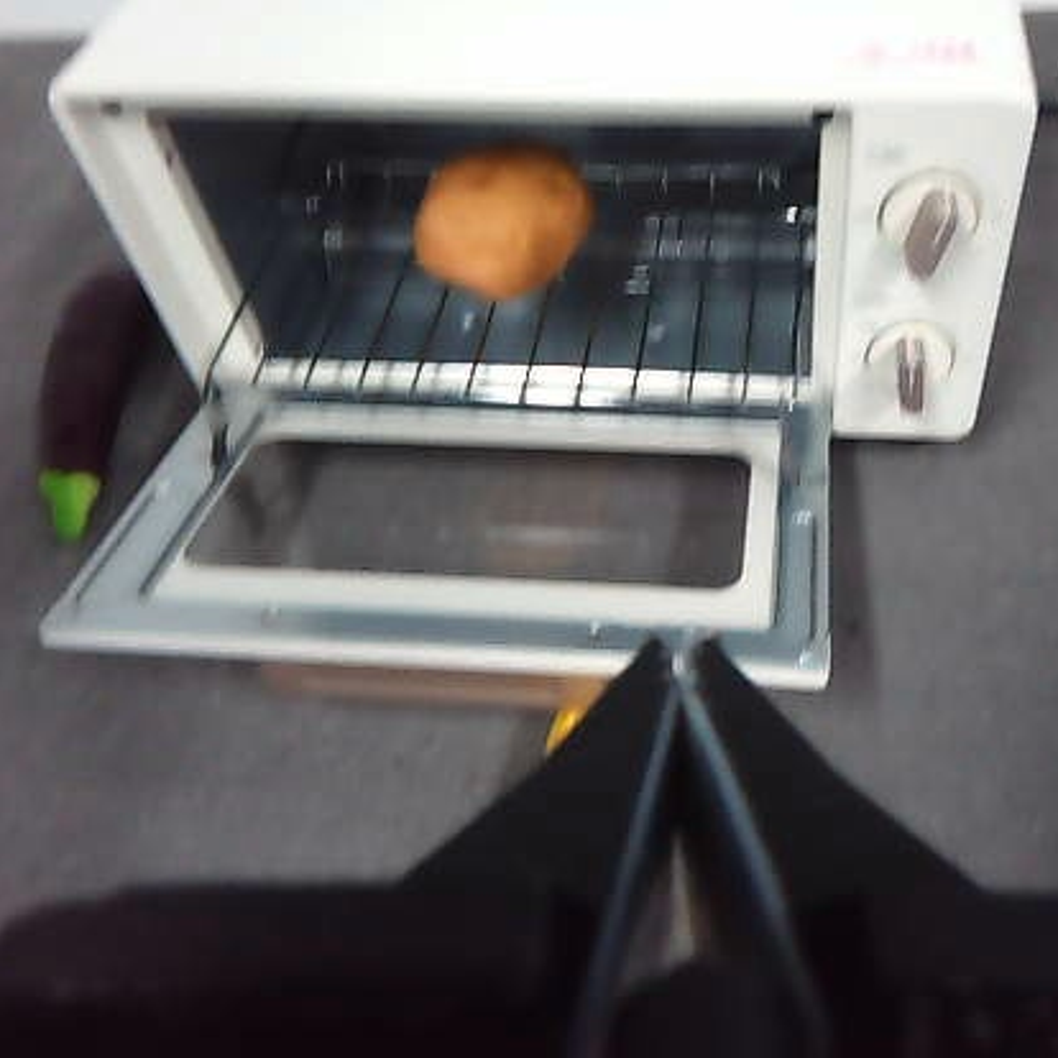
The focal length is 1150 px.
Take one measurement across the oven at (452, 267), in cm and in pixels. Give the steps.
Real span ≈ 35.9 cm
Edges: (130, 261), (1002, 278)
Span in the image = sqrt((1002 - 130)^2 + (278 - 261)^2) = 872 px
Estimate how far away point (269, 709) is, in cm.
47.5
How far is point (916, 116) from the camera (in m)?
0.404
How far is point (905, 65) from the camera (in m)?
0.410
